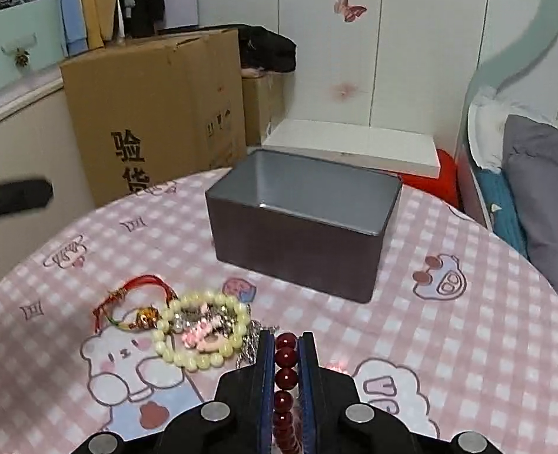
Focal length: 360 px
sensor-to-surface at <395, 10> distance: 1.120 m
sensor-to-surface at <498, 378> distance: 0.208 m
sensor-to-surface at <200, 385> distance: 0.217 m
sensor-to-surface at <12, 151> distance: 0.773 m
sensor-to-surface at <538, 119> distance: 1.095 m
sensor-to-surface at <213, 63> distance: 0.881 m
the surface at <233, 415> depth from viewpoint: 0.074 m
